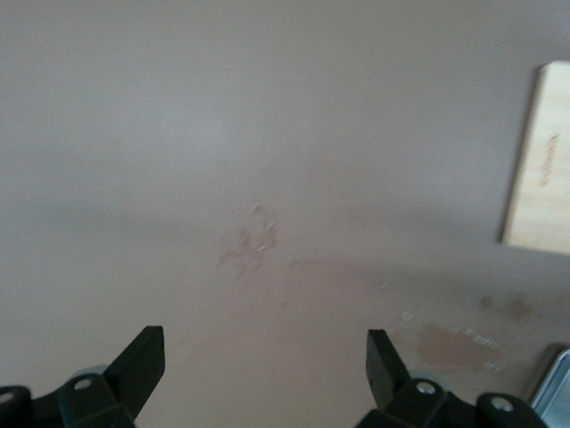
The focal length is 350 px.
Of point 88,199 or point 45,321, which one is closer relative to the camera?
point 88,199

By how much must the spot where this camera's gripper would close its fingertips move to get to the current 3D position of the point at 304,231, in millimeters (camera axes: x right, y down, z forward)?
(34, -42, 347)

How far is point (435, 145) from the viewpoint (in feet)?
1.566

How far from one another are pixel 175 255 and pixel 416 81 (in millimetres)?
432

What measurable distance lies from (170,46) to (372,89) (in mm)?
295

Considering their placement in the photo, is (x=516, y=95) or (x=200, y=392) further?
(x=200, y=392)

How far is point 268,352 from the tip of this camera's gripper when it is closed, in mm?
407

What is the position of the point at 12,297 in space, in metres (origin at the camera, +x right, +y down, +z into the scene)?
(-0.460, 0.133, 0.573)

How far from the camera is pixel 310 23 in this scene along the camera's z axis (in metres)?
0.473

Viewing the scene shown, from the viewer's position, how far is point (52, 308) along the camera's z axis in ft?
1.867

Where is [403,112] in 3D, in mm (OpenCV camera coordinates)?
(161, -145, 476)

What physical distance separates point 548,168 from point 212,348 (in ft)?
1.806

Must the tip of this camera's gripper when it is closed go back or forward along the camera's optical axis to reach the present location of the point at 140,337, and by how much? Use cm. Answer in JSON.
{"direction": "back", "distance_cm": 2.5}

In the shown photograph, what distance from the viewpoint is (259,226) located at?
51.7 centimetres

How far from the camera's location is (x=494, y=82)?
460mm

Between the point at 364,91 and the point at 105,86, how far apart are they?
1.249 ft

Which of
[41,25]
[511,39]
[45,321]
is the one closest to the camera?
[511,39]

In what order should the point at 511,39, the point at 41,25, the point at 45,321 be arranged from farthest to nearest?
the point at 45,321
the point at 41,25
the point at 511,39

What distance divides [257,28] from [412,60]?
0.218 metres

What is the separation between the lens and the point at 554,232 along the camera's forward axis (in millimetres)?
464

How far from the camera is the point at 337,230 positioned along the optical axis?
0.506 metres

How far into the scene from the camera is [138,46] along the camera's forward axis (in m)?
0.499

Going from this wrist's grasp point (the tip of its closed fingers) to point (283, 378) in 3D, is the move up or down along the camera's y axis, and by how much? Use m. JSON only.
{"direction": "down", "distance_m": 0.192}

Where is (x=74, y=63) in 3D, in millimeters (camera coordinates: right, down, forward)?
(-319, -230, 511)

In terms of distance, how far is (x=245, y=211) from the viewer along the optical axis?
0.516 metres

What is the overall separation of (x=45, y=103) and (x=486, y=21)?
0.642 meters

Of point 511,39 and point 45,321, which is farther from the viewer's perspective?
point 45,321
